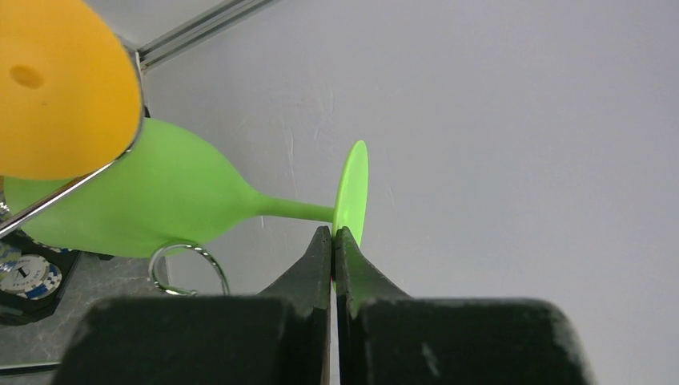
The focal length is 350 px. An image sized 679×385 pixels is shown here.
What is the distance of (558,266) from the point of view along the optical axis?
40.6cm

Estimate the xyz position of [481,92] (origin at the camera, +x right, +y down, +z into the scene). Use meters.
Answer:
(0.191, -0.134, 0.458)

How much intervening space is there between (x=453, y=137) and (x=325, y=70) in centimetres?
22.6

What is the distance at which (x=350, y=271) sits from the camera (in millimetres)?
93

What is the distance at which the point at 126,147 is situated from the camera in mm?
147

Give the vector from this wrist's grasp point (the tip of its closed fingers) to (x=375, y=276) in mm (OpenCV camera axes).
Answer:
(12, 5, -59)

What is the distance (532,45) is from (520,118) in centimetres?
9.7

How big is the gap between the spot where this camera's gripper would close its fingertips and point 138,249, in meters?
0.093

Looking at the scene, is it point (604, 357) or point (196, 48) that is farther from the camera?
point (196, 48)

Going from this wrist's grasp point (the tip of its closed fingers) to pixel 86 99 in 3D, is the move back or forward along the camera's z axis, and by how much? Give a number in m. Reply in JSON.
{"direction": "back", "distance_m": 0.018}

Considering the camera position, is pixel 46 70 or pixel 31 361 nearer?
pixel 46 70

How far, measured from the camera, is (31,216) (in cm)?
14.5

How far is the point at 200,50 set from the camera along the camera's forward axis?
63.8cm

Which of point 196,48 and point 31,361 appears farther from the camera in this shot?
point 196,48

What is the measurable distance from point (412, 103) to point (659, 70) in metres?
0.279

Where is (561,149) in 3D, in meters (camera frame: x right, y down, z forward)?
(0.272, -0.054, 0.418)

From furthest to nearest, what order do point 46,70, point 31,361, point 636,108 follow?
point 636,108, point 31,361, point 46,70

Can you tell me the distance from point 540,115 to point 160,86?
648mm

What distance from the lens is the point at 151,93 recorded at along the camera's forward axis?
2.187 ft

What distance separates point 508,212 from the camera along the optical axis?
1.415 feet

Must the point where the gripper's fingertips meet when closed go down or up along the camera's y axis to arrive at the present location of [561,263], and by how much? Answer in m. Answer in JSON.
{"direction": "down", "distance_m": 0.065}

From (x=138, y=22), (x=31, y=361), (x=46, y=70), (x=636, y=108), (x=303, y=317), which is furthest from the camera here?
(x=138, y=22)

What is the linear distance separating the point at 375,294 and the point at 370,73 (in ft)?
1.591

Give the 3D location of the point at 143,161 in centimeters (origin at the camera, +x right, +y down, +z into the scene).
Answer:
(-8.9, -1.5, 15.8)

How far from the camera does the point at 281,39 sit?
0.578 metres

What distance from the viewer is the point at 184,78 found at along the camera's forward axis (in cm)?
64.4

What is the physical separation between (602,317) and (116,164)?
483 millimetres
